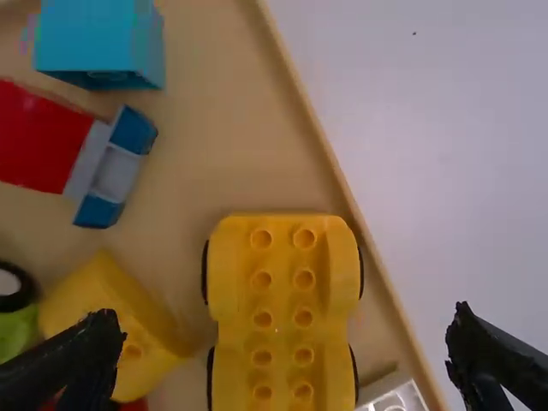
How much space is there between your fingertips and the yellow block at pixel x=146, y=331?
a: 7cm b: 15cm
a: 7cm

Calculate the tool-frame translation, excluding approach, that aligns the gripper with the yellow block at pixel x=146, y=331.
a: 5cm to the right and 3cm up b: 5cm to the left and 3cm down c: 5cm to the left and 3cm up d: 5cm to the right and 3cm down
b: 5cm to the left and 3cm down

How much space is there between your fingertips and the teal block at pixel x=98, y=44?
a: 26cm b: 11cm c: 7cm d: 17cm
b: 11cm

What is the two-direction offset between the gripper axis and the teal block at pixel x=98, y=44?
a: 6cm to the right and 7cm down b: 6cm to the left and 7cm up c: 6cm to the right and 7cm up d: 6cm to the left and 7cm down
b: 6cm to the left and 7cm up

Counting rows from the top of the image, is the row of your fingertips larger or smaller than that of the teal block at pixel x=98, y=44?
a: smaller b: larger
b: larger

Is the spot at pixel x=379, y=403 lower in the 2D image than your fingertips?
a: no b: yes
b: yes

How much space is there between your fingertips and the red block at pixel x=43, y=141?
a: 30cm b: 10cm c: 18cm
b: 10cm

